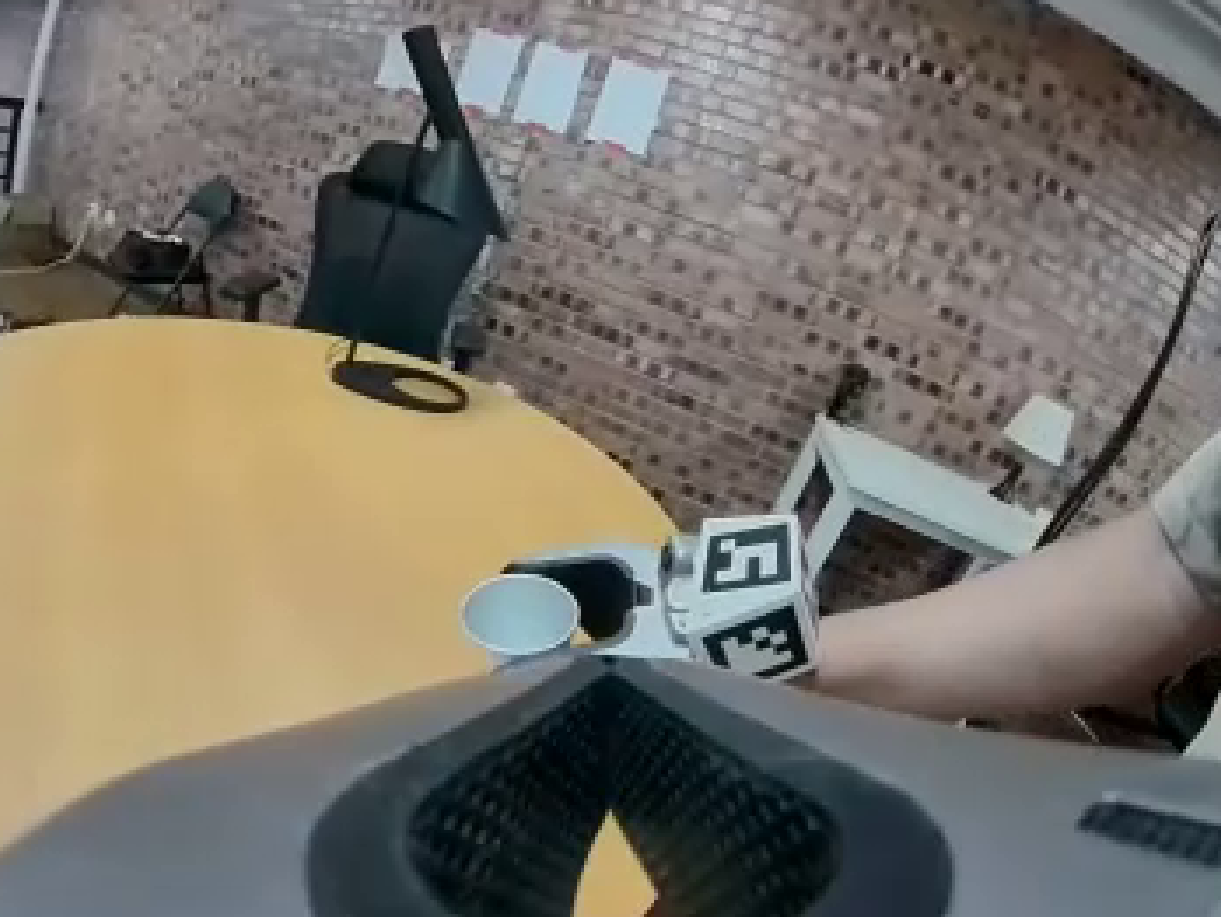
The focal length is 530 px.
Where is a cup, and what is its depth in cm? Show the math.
Position in the image: (519, 617)
Edges: (463, 617), (579, 617)
Apparent span = 579 - 463 = 116 px
Physical span ≈ 7.9 cm
Depth = focal length · physical span / apparent span = 530 · 7.9 / 116 = 36.1 cm
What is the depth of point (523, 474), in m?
0.686
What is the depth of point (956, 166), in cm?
136.8
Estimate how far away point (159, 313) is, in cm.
197.0
